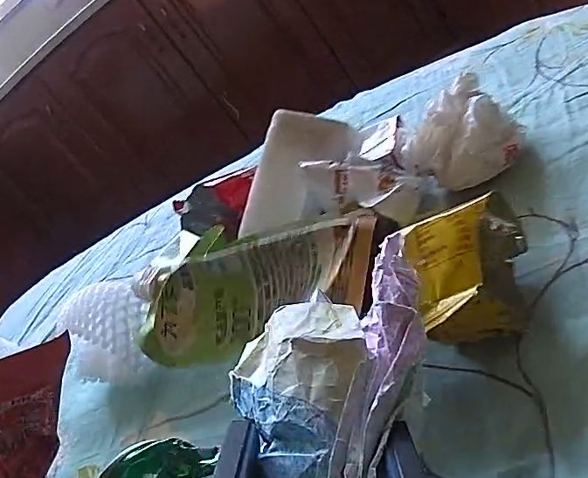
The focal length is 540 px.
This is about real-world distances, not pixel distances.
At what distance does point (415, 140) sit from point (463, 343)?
0.115 metres

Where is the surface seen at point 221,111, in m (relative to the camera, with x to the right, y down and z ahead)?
(-0.208, -0.369, 1.517)

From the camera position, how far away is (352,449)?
0.110m

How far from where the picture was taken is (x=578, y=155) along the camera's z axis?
0.242 meters

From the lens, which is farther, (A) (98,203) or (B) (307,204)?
(A) (98,203)

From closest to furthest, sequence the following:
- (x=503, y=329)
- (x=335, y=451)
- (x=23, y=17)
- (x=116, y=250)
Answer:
(x=335, y=451)
(x=503, y=329)
(x=116, y=250)
(x=23, y=17)

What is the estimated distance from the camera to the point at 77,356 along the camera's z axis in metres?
0.323

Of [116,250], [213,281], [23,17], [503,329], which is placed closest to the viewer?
[503,329]

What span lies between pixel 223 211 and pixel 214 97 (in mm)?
1252

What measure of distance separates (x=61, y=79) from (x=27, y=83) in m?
0.104

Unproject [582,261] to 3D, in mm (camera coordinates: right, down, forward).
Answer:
(116, 7, 195)

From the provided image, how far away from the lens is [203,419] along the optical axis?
26.4cm

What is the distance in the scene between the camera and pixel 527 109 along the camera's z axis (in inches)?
11.71

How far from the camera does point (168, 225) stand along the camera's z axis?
19.66 inches

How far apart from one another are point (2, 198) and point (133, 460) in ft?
5.085

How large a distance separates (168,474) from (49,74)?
4.766 ft

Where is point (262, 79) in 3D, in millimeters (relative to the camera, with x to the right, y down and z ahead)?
(-91, -460, 1501)

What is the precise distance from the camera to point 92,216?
5.156 ft

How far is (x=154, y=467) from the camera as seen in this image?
198 millimetres

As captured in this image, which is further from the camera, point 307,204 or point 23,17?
point 23,17

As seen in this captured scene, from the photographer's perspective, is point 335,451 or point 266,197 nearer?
point 335,451

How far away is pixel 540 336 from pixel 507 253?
0.111 feet

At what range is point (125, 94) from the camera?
144.1cm
